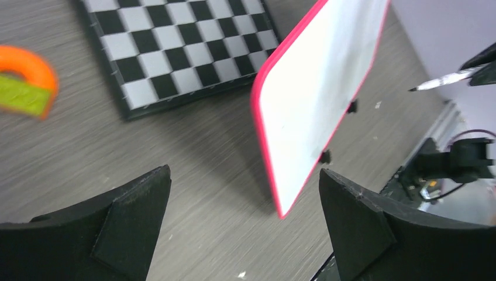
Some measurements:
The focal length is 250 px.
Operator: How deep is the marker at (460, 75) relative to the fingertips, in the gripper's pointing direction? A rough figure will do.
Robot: Looks like 13 cm.
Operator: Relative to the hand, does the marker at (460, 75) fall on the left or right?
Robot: Right, judging by the image.
